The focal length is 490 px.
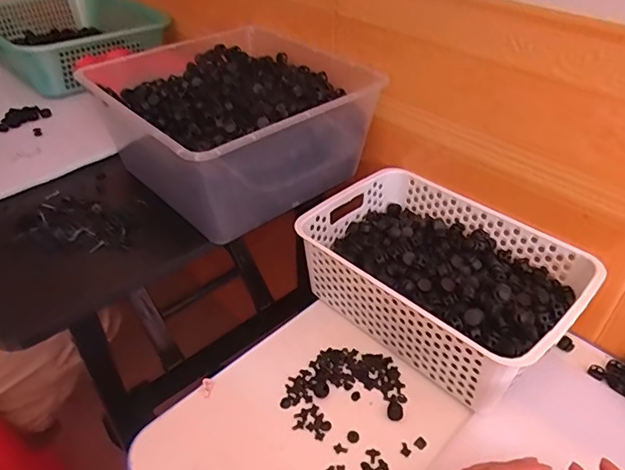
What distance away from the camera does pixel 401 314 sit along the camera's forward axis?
52.9cm

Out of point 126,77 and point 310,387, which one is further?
point 126,77

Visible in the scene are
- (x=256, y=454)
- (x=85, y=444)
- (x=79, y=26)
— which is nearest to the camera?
(x=256, y=454)

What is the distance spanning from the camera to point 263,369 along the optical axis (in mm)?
581

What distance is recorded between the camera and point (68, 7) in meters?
1.09

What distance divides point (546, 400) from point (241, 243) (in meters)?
0.47

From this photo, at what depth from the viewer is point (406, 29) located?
2.038 feet

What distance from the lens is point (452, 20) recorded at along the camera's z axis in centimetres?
57.7

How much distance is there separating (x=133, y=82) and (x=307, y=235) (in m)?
0.34

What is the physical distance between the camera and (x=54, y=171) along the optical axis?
71.6 centimetres

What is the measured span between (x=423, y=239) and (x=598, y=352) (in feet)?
0.81

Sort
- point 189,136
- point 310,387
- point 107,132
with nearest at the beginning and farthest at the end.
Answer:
point 310,387
point 189,136
point 107,132

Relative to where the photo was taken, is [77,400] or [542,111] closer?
[542,111]

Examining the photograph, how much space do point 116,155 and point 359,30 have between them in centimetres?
39.9

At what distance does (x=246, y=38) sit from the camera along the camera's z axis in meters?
0.77

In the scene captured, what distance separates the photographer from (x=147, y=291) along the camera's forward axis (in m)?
0.69

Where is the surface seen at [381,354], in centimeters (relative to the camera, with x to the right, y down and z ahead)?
(8.3, 14.4, 59.8)

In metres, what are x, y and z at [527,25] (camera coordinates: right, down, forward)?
(0.220, -0.214, 0.505)

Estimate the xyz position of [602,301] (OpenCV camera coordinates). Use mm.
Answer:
(336, 77, 574)

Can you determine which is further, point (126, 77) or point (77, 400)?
point (77, 400)

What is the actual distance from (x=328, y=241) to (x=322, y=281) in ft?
0.23

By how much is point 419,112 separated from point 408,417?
15.30 inches

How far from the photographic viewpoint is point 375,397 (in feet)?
1.82
